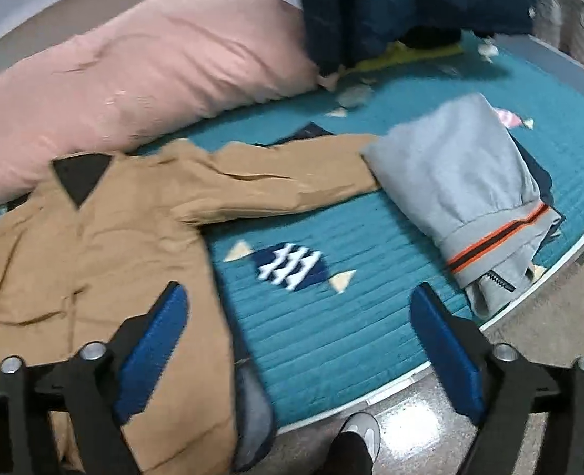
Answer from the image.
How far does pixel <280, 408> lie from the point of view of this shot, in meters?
0.305 meters
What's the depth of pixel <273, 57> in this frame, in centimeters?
53.5 centimeters
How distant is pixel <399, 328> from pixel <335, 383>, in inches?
3.6 inches
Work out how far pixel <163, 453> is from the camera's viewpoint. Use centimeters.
26.7 centimeters
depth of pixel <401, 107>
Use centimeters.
58.4 centimeters
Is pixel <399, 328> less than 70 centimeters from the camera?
Yes
